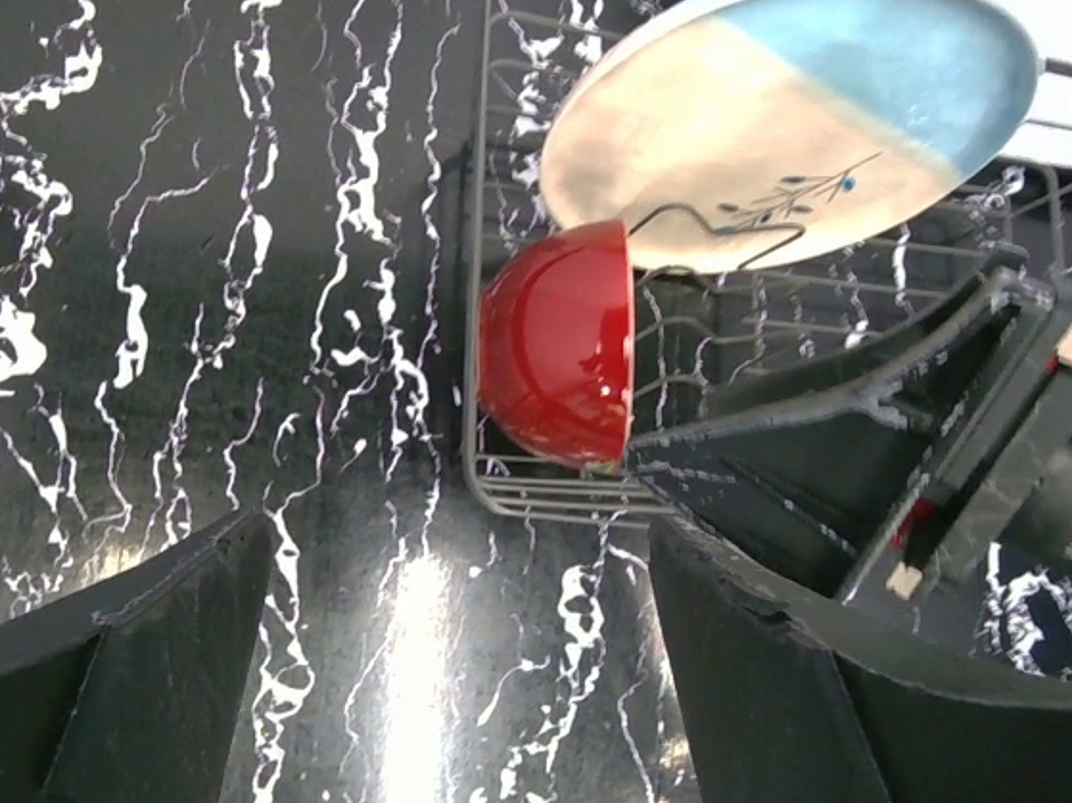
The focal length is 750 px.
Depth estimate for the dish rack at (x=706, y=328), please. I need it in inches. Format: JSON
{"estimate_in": 17.8}
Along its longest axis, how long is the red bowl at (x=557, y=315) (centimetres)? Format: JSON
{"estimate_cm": 9.8}
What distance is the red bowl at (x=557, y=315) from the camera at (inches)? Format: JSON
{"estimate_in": 11.9}
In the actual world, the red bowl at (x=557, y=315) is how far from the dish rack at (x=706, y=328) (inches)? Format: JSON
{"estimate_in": 7.3}
